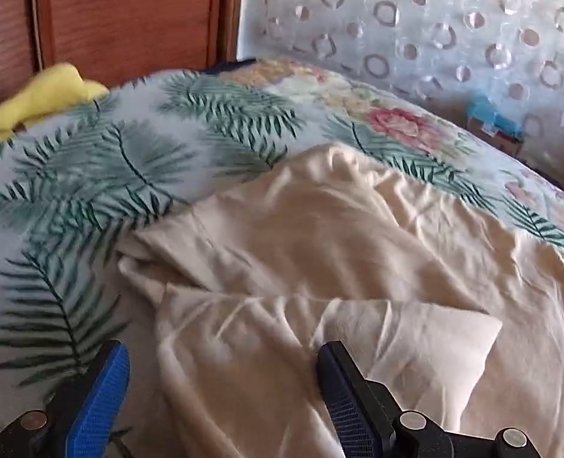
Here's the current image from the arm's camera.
is the point at (413, 207) more distant from the lens than the point at (279, 414)
(A) Yes
(B) No
Answer: (A) Yes
Estimate the camera's range to the point at (474, 446).
(A) 151 mm
(B) 32 mm
(C) 70 mm
Answer: (C) 70 mm
Of the two, the point at (437, 235) and the point at (468, 109), which is closest to the camera?
(A) the point at (468, 109)
(B) the point at (437, 235)
Answer: (B) the point at (437, 235)
Need depth of the point at (355, 108) from the camera.
(A) 1131 mm
(B) 266 mm
(C) 549 mm
(D) 2333 mm
Answer: (A) 1131 mm
